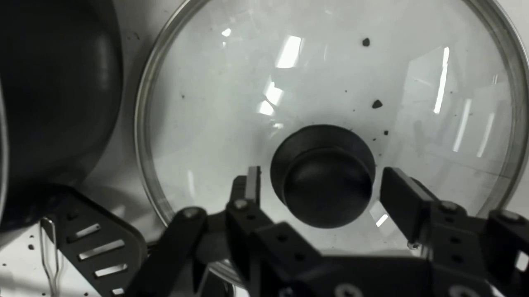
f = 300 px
What's the grasp width for the dark knob?
Answer: approx. 62 millimeters
How far is the lid at (394, 73) away from the dark knob at (322, 169)?
Answer: approx. 78 millimeters
